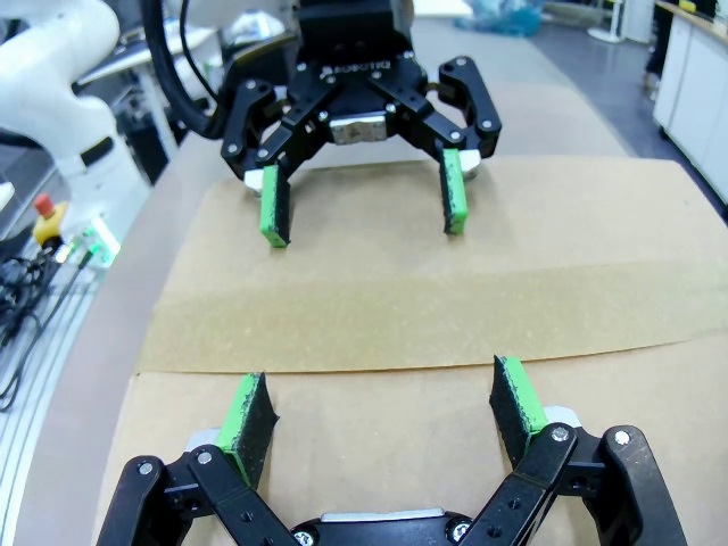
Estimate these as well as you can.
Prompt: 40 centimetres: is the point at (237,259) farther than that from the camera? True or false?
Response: False.

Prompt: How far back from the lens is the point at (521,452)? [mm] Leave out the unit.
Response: 102

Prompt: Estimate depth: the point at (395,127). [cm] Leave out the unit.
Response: 22

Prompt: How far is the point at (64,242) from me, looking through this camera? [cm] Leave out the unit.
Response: 60

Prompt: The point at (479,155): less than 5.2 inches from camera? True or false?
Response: False.

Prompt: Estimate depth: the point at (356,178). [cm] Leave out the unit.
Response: 24

